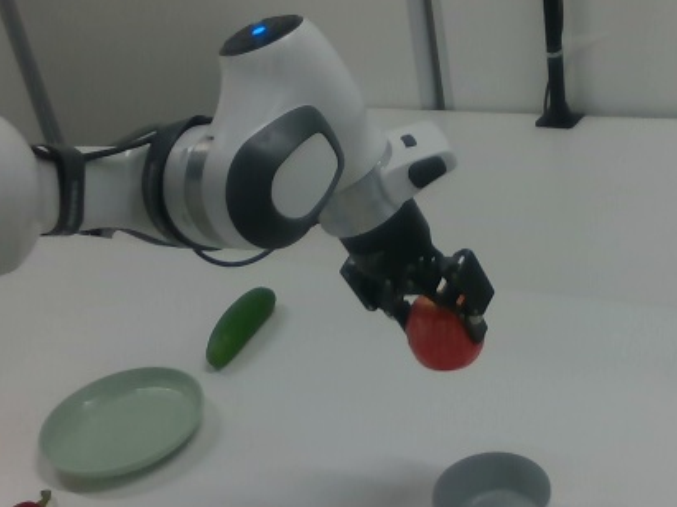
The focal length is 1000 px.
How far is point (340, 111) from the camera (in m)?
0.767
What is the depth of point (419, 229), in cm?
86.4
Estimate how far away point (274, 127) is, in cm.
72.1
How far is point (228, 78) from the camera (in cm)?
73.4
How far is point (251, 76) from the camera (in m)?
0.726
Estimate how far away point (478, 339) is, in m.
0.937
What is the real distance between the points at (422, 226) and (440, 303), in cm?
7.6
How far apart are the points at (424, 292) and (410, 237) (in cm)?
6.3
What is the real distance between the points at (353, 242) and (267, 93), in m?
0.167
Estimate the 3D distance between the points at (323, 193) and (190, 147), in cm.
10.3
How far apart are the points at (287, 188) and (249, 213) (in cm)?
3.3
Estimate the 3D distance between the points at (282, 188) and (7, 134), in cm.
20.1
